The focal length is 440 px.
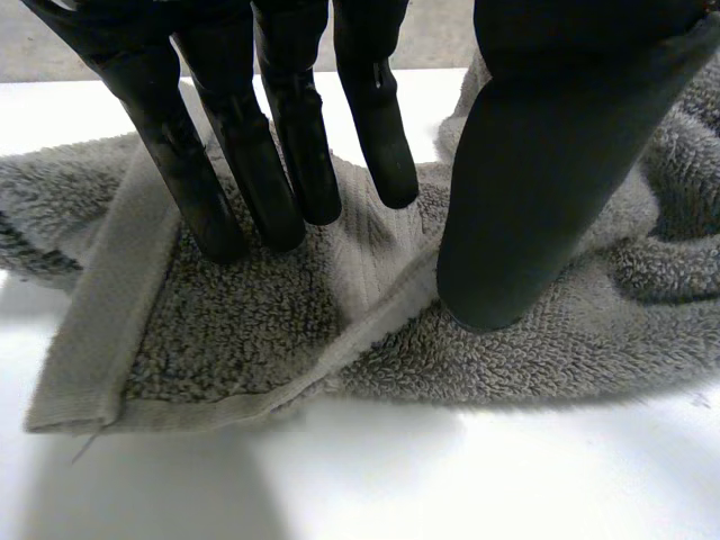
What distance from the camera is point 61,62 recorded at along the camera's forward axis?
581 millimetres

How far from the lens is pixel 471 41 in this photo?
35.10 inches

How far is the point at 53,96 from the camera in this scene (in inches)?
20.46
